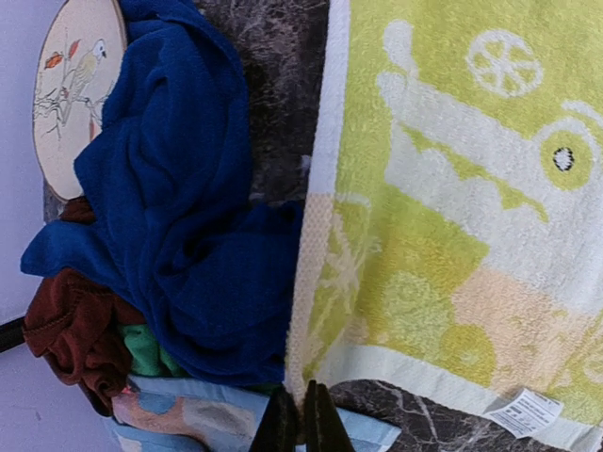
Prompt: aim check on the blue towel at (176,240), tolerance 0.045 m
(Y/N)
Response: N

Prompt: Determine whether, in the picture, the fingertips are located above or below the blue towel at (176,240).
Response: below

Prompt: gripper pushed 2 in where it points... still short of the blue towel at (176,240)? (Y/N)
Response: Y

